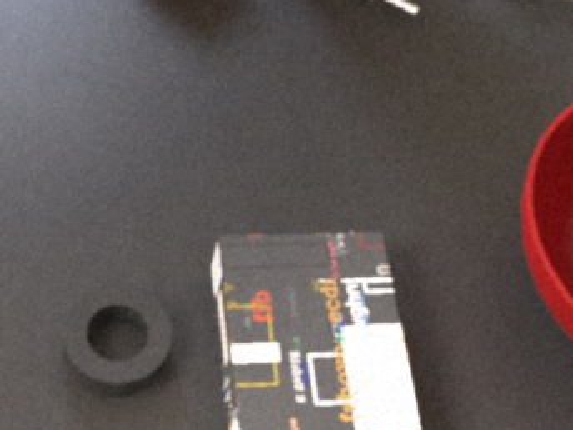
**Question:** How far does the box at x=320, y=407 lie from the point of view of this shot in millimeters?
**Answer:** The depth is 599 mm.

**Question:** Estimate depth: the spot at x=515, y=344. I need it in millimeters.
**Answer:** Looks like 678 mm.

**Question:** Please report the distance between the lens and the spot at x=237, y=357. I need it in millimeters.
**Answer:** Estimated at 606 mm.

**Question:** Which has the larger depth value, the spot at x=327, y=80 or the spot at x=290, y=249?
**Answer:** Looks like the spot at x=327, y=80.

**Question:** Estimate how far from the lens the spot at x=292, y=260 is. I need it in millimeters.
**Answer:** Close to 640 mm.

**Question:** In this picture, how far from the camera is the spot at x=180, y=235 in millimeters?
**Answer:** It's roughly 679 mm from the lens.

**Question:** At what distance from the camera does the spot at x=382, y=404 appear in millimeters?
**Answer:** It's roughly 606 mm from the lens.

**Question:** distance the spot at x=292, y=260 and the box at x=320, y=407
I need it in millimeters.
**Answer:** 83 mm

